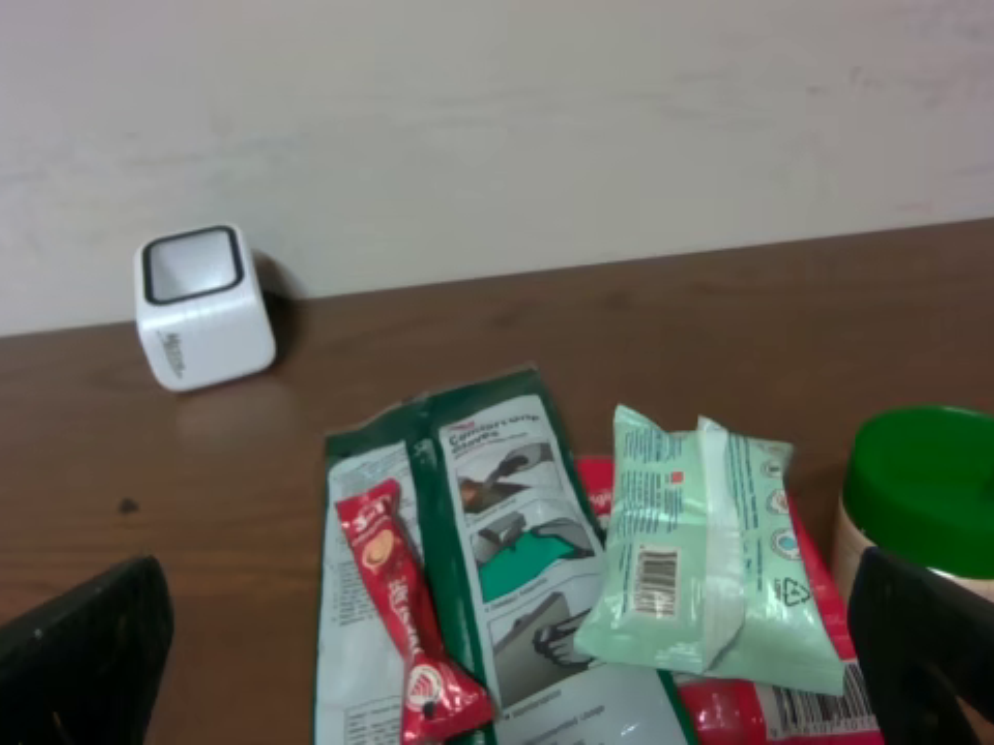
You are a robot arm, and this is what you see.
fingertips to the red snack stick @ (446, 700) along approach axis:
90 mm
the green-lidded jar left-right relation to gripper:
right
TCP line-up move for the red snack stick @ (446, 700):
left 19 mm and down 128 mm
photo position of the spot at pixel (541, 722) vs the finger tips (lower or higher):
lower
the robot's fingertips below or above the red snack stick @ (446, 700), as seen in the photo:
above
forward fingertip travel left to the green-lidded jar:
113 mm
